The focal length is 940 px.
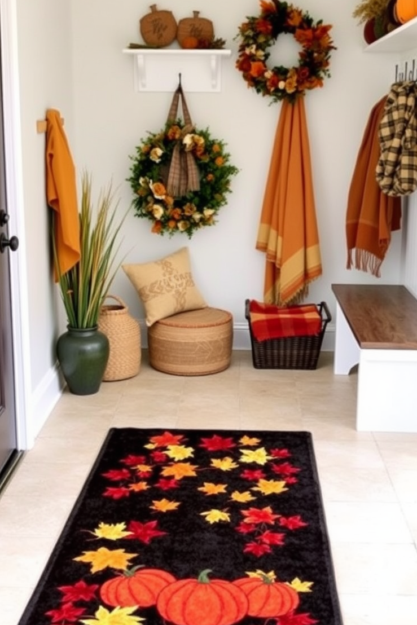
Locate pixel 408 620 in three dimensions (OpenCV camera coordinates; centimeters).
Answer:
(56, 86, 260)

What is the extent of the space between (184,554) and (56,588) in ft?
1.42

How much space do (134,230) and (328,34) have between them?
1523mm

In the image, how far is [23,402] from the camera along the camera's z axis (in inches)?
152

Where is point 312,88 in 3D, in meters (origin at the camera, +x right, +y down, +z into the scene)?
(0.57, -1.22, 5.13)

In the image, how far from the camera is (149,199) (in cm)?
512

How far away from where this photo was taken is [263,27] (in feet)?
16.4

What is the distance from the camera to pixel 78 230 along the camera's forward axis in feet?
14.5

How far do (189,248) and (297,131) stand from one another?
2.97ft

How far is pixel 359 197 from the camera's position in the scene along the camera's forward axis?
5059 mm

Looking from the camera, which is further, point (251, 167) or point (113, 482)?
point (251, 167)

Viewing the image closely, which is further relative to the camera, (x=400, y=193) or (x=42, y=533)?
(x=400, y=193)

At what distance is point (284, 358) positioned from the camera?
5069mm

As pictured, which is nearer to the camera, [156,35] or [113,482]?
[113,482]

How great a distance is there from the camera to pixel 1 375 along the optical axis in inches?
143

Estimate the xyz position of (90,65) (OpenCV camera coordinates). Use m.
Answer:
(-0.65, -1.36, 5.21)

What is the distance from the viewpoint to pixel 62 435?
4.07 metres

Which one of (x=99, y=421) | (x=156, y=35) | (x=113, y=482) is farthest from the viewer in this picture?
(x=156, y=35)

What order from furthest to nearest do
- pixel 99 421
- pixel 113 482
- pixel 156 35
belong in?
1. pixel 156 35
2. pixel 99 421
3. pixel 113 482

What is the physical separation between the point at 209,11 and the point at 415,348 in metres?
2.33

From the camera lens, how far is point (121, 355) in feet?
15.9

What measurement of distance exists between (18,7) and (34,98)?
0.43 m

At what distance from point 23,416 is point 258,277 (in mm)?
2005
